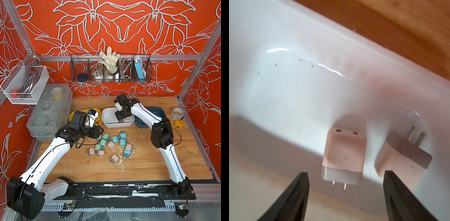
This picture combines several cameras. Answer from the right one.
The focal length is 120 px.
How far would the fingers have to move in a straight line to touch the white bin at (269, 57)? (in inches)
5.5 inches
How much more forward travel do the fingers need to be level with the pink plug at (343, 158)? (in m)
0.024 meters
